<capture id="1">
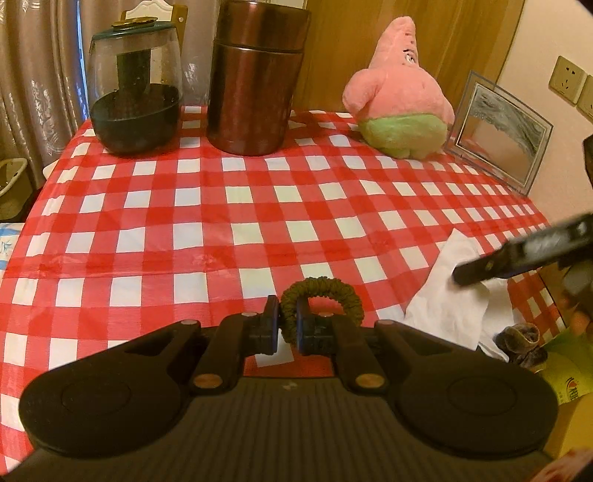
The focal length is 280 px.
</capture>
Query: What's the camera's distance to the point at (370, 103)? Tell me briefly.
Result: About 343 mm from the camera.
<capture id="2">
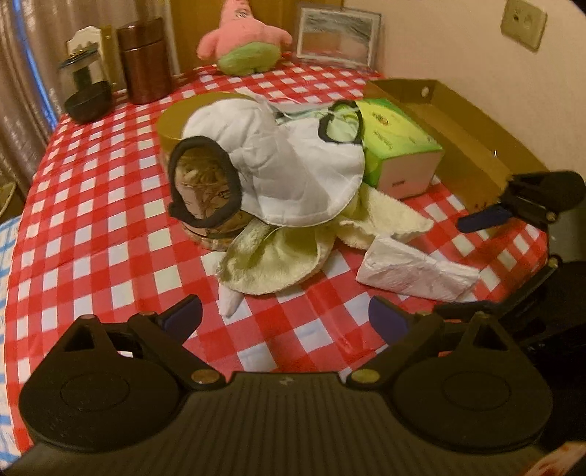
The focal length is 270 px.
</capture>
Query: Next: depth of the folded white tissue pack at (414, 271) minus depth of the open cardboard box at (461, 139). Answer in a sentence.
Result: I'd say -207 mm.
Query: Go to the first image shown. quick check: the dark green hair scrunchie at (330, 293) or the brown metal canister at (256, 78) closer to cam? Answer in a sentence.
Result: It's the dark green hair scrunchie.
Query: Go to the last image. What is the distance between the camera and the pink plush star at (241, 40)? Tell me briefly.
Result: Close to 483 mm.
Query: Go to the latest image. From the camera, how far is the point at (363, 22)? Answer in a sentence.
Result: The camera is 509 mm from the point at (363, 22).
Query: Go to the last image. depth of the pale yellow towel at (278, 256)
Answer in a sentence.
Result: Its depth is about 268 mm.
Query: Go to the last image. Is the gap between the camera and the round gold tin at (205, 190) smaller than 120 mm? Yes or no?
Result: No
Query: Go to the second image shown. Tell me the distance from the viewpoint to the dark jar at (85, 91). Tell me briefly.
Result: Looks like 420 mm.
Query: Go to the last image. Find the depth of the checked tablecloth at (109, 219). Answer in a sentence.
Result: It's about 302 mm away.
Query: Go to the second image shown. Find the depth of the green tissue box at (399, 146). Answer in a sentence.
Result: Its depth is about 262 mm.
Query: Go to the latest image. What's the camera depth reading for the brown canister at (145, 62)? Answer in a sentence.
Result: That's 434 mm.
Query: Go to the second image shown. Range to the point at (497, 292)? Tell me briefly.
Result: Looks like 243 mm.
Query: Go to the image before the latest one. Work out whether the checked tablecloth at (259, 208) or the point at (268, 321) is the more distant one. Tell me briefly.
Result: The checked tablecloth at (259, 208), I'd say.
